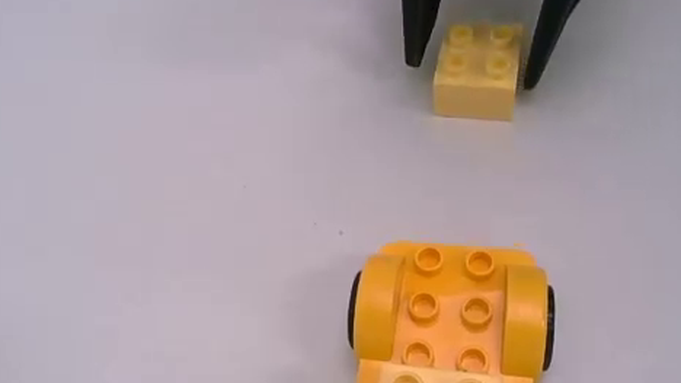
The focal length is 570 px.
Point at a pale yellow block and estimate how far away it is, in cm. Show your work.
Pixel: (475, 85)
Endpoints: (437, 68), (517, 73)
Size in pixels = sqrt((517 - 437)^2 + (73 - 68)^2) = 80 px
True size: about 3.1 cm
Depth = focal length * true size / size in pixels = 570 * 3.1 / 80 = 22.1 cm
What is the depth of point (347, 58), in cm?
26.2
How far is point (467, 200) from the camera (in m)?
0.216
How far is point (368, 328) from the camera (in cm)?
16.8
